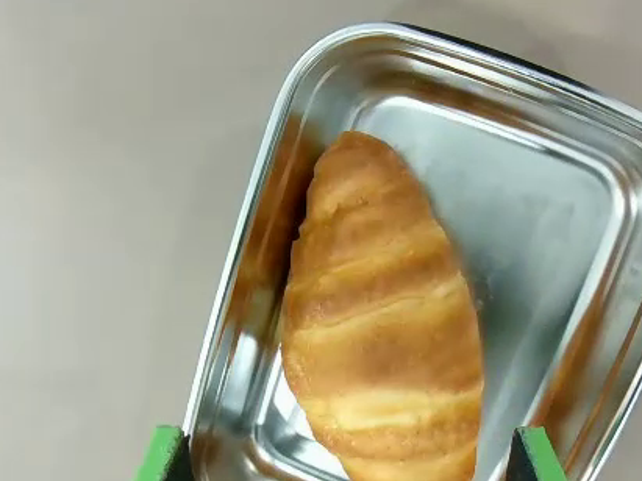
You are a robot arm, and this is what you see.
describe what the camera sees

A golden-brown, croissant-like piece of bread sits in a shiny rectangular metal container on a plain light surface, with green-tipped gripper fingers at the bottom edge.

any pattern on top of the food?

Diagonal ridges, alternating darker and lighter bands

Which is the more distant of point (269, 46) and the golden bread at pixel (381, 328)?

point (269, 46)

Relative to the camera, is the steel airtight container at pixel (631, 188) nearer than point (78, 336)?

yes

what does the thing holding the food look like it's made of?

It looks like shiny metal, probably stainless steel.

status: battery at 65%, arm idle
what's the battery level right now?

65%

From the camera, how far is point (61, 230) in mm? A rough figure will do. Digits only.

247

